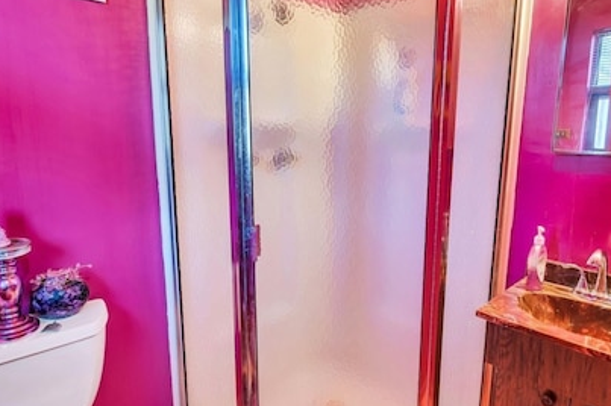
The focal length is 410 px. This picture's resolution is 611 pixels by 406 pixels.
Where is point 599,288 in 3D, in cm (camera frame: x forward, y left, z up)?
(136, -104, -30)

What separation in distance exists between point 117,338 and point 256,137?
95cm

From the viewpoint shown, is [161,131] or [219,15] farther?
[161,131]

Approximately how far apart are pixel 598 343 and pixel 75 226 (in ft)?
5.44

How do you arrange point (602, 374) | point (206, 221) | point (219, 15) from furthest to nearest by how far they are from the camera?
1. point (206, 221)
2. point (219, 15)
3. point (602, 374)

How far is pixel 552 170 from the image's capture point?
146 centimetres

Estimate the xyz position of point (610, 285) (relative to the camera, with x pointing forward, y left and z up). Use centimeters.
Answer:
(135, -107, -29)

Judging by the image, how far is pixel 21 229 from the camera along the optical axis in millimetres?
1317

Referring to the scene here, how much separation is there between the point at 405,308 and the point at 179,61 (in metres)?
1.20

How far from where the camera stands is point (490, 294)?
1.65 metres

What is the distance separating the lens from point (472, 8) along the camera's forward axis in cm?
123

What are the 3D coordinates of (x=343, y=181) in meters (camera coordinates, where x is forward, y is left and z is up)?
(1.47, -0.14, 0.08)

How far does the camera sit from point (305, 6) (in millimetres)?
1340

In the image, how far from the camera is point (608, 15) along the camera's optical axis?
1276 millimetres

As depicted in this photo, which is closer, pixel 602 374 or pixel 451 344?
pixel 602 374

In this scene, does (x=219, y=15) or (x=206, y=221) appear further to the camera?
(x=206, y=221)

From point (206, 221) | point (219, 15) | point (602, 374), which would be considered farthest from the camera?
point (206, 221)

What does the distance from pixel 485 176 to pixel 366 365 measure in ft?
2.76

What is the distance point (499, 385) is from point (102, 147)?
157 cm

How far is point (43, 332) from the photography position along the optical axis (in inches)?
47.7

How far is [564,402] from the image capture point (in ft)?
3.85

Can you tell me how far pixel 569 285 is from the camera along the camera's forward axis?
4.75 ft

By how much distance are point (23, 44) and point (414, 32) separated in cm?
117
